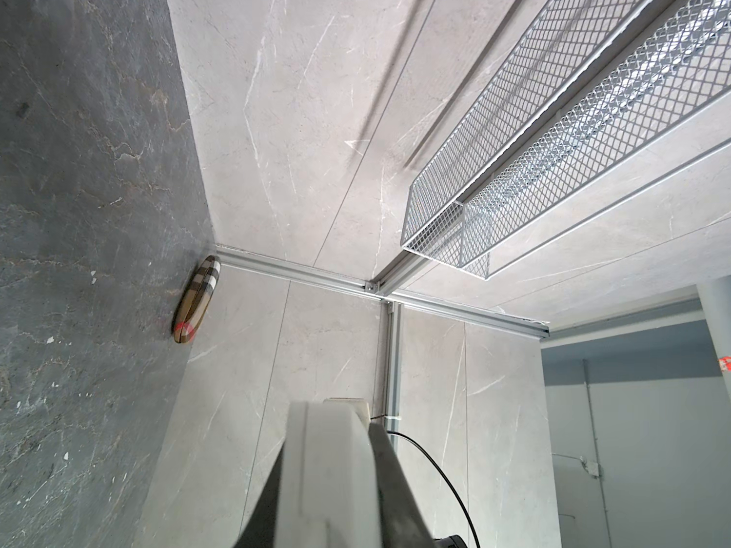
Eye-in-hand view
depth separation pixel (x=530, y=39) to pixel (x=170, y=279)	14 cm.
depth separation pixel (x=137, y=226) to pixel (x=671, y=256)	31 cm.
depth separation pixel (x=355, y=482) to pixel (x=167, y=56)	22 cm.
pixel (x=174, y=271) camera range	43 cm.
pixel (x=137, y=226) / pixel (x=174, y=271) distance	15 cm.
